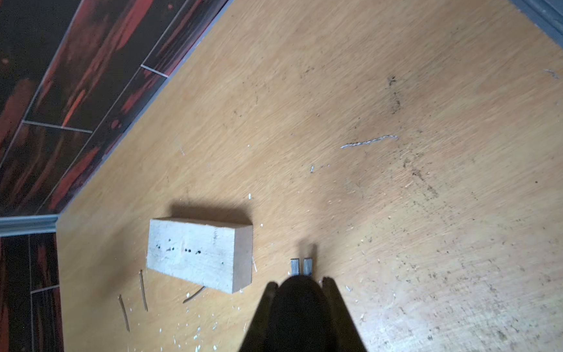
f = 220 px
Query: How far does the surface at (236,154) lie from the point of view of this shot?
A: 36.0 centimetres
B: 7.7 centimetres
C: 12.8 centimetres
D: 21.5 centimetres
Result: A
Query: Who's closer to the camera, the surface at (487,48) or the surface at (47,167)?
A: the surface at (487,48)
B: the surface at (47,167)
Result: A
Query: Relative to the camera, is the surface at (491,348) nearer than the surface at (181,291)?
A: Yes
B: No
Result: A
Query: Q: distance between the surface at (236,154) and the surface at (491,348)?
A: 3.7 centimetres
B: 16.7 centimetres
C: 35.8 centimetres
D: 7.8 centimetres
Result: C
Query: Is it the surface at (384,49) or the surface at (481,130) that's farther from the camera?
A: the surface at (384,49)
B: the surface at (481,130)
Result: A
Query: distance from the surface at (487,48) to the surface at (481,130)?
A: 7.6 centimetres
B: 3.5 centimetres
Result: A
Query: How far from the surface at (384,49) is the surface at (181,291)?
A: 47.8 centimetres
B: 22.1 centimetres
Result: A
